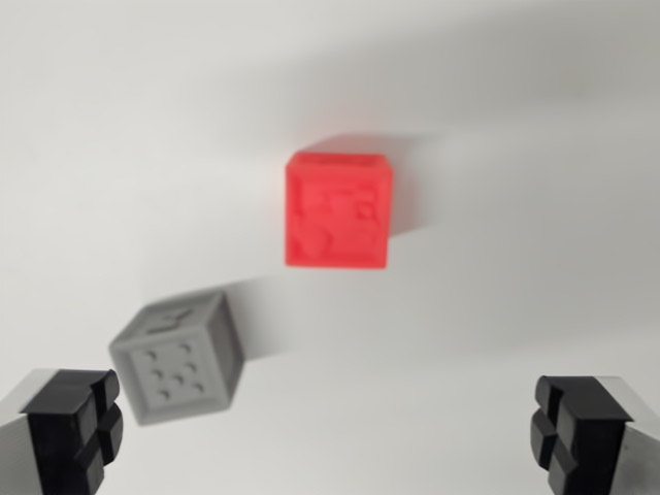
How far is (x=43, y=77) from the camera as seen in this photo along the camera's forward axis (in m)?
0.298

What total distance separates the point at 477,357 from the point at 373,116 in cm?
17.0

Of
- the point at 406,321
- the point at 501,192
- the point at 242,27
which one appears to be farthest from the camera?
the point at 406,321

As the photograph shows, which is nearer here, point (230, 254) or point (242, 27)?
point (242, 27)

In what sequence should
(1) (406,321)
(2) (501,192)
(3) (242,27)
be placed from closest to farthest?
1. (3) (242,27)
2. (2) (501,192)
3. (1) (406,321)

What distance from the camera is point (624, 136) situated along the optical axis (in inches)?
11.97

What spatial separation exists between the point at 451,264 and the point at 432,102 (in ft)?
0.324

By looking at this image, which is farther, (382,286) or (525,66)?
(382,286)

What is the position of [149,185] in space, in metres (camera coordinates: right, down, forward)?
(-0.113, -0.038, 0.315)

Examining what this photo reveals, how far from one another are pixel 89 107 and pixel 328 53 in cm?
14.1

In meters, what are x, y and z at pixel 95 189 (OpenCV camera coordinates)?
(-0.146, -0.036, 0.316)

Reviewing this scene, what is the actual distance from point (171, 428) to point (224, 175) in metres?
0.181

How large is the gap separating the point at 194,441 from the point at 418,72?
0.283 metres

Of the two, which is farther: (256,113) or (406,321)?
(406,321)

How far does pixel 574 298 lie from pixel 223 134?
0.240 metres

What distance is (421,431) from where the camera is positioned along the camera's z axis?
0.361 m

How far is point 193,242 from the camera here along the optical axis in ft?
1.065

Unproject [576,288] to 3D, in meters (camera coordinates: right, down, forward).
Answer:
(0.150, 0.025, 0.330)

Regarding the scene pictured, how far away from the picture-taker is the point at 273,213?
319mm

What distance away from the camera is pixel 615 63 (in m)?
0.293

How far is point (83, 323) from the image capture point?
13.41 inches

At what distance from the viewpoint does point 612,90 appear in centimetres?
29.7

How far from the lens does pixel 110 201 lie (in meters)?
0.318
